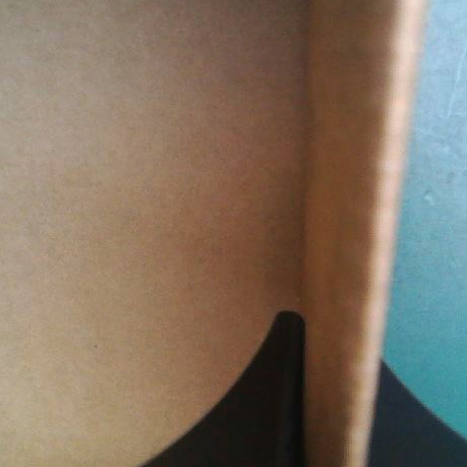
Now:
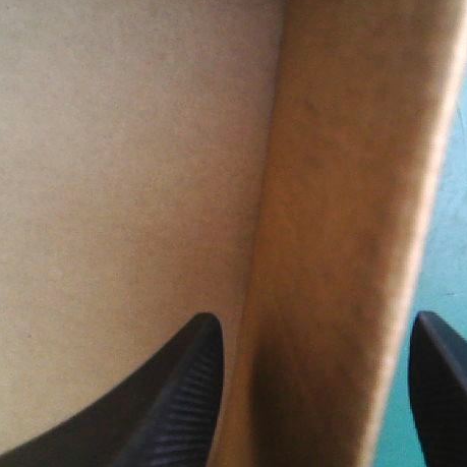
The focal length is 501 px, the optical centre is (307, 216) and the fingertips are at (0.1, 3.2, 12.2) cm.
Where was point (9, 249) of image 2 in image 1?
[69, 264]
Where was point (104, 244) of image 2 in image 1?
[155, 254]
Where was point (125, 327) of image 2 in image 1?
[184, 333]
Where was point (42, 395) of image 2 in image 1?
[113, 401]
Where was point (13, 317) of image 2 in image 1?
[79, 329]
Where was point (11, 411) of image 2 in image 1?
[87, 417]
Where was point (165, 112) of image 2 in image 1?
[199, 117]
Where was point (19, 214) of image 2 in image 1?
[74, 230]
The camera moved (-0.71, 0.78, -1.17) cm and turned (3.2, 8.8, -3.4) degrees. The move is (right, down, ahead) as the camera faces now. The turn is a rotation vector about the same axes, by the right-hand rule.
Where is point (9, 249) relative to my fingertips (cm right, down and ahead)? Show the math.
Same point in image 1: (69, 264)
Lens distortion: small
Without the rotation = (69, 264) rotated by (-3.2, -8.8, 3.4) degrees = (-39, 280)
Shift in x = -39 - 9 = -48 px
Pixels from centre = -39 - 307 = -346 px
Depth = (focal length * move right - pixels from centre * move ahead) / shift = (501 * (-0.71) - (-346) * (-1.17)) / (-48) = (-355.71 - 404.82) / (-48) = -760.53 / (-48) = 15.8 cm
Right of the camera: about -9.2 cm
Down from the camera: about 1.0 cm
Offset = (right, down, depth) - fingertips = (-9.2, 1.0, 15.8) - (0.1, 3.2, 12.2) = (-9.3, -2.2, 3.6) cm
Between the fingers? no
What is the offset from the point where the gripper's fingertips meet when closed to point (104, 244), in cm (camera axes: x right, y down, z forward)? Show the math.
Same point in image 1: (155, 254)
Lens distortion: small
Without the rotation = (155, 254) rotated by (-3.2, -8.8, 3.4) degrees = (62, 273)
Shift in x = 62 - 104 = -42 px
Pixels from centre = 62 - 307 = -245 px
Depth = (focal length * move right - pixels from centre * move ahead) / shift = (501 * (-0.71) - (-245) * (-1.17)) / (-42) = (-355.71 - 286.65) / (-42) = -642.36 / (-42) = 15.3 cm
Right of the camera = (x - centre x) * depth / focal length = (104 - 307) * 15.3 / 501 = -6.2 cm
Down from the camera = (y - centre y) * depth / focal length = (244 - 216) * 15.3 / 501 = 0.9 cm
Offset = (right, down, depth) - fingertips = (-6.2, 0.9, 15.3) - (0.1, 3.2, 12.2) = (-6.3, -2.3, 3.1) cm
Between the fingers? no
